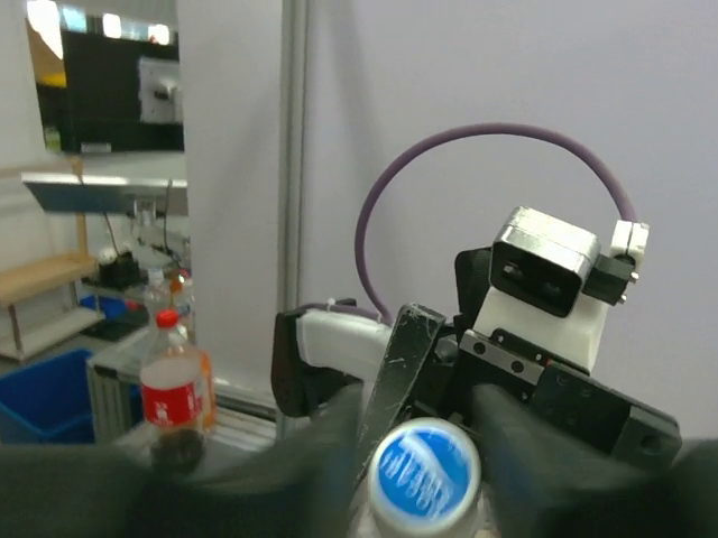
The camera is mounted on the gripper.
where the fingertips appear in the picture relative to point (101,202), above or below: Below.
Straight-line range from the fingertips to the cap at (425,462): 1 inch.
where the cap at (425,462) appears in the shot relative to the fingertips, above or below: Below.
